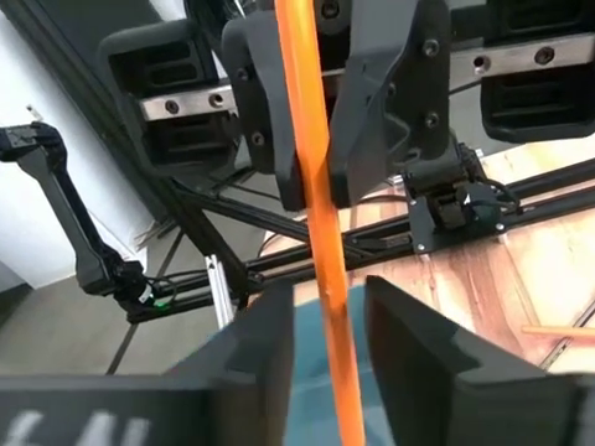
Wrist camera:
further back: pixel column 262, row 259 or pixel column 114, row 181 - pixel column 114, row 181
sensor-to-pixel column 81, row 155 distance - 2829 millimetres
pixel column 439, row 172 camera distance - 503 millimetres
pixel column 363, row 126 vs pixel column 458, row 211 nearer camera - pixel column 363, row 126
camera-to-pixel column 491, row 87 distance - 157 millimetres
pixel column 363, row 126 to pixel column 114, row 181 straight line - 3259 millimetres
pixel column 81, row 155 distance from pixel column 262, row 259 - 2604 millimetres
